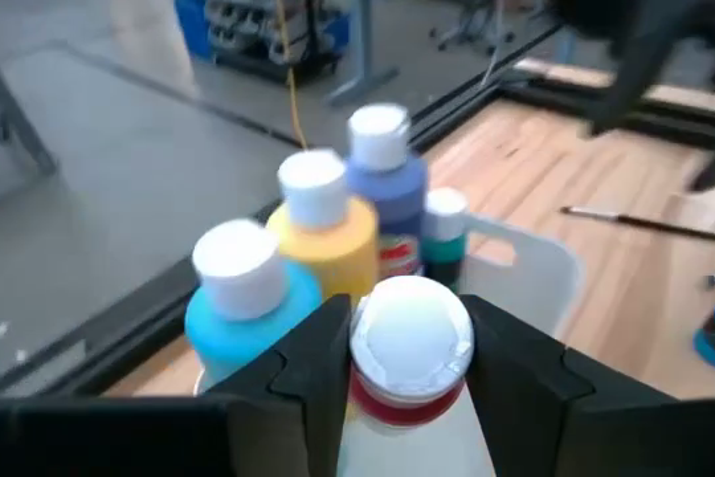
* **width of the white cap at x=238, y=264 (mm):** 25
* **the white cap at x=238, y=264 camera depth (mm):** 130
